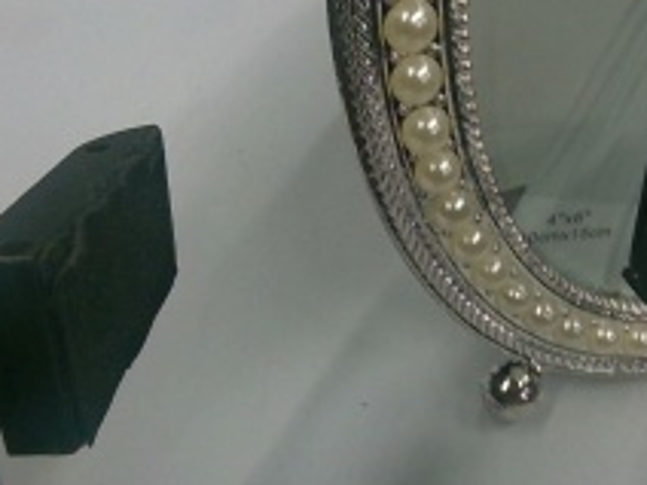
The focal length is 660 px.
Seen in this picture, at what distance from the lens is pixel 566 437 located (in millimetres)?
136

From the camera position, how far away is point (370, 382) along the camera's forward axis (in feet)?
0.47

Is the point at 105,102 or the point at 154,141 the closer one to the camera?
the point at 154,141

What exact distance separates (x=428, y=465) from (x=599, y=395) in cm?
4.1

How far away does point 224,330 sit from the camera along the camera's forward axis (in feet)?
0.49

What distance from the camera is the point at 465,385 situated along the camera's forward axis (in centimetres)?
14.2

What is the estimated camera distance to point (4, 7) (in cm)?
20.5

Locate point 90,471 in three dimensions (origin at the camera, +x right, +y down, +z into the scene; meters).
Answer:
(-0.044, 0.044, 0.133)

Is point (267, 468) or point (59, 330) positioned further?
point (267, 468)

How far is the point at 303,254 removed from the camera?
0.16 meters

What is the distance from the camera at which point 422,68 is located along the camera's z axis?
8.1 cm

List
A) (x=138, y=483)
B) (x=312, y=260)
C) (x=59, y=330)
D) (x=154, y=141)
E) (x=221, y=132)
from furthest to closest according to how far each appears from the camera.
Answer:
(x=221, y=132) > (x=312, y=260) > (x=138, y=483) > (x=154, y=141) > (x=59, y=330)

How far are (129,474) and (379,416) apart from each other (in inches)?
1.96

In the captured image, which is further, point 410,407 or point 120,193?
point 410,407

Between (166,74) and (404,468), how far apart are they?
12.5cm

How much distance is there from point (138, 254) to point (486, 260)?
0.05 meters

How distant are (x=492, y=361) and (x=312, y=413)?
0.133ft

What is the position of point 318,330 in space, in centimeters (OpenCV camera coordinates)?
(-0.1, 1.9, 14.9)

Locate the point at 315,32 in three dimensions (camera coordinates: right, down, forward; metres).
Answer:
(-0.002, -0.065, 0.201)

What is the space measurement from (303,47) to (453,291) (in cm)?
12.0

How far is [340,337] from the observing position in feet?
0.48

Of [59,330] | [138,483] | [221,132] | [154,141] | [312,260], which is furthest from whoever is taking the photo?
[221,132]

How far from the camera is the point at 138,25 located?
0.20 m
